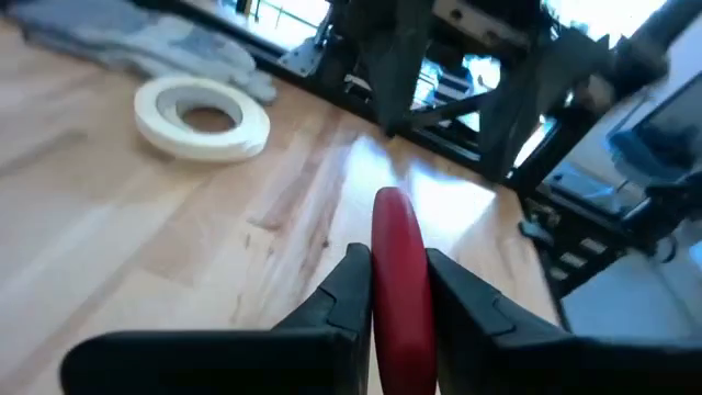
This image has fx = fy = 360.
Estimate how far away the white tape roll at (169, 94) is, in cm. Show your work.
True size: about 12.7 cm
Edges: (135, 109), (268, 129)
Size in the image = sqrt((268 - 135)^2 + (129 - 109)^2) = 134 px
Depth = focal length * true size / size in the image = 360 * 12.7 / 134 = 34.1 cm
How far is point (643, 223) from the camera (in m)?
0.60
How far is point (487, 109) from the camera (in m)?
0.18
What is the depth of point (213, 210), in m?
0.32
